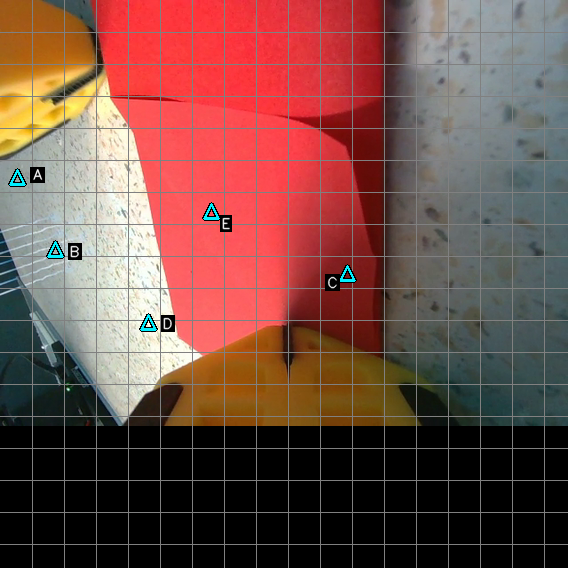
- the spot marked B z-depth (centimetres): 28.9
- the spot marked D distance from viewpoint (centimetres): 17.8
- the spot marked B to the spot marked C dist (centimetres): 30.1
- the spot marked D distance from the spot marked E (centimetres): 10.8
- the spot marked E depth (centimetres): 9.9
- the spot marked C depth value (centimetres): 7.0
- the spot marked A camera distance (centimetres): 30.4
